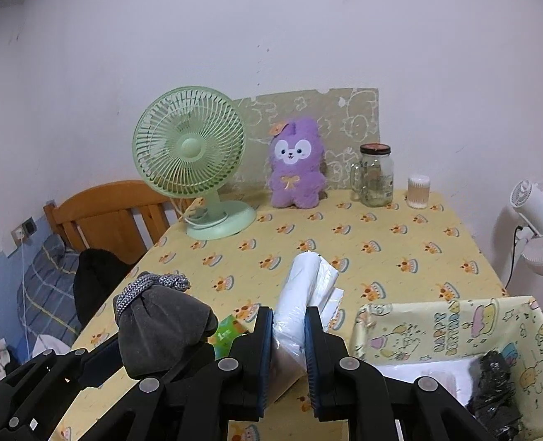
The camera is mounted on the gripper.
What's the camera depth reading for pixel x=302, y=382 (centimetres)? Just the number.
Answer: 22.9
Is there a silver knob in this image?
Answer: no
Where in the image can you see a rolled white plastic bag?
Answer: x=306, y=292
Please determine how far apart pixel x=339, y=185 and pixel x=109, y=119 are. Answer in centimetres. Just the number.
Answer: 79.2
